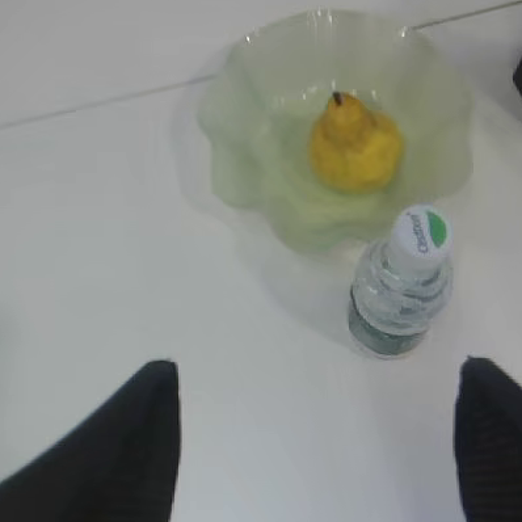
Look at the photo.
**How far is the bottle displaced sideways from the gripper fingers?
A) 5 centimetres to the right
B) 5 centimetres to the left**
A

**Along the gripper's forward direction, how far do the fingertips have left to the bottle?
A) 38 centimetres
B) 23 centimetres
C) 14 centimetres**
B

**How far forward along the approach axis does the yellow pear sit relative to the gripper's fingertips?
A) 25 centimetres
B) 38 centimetres**
B

**For the next grasp on the yellow pear, shift left or shift right?
A) left
B) right**
B

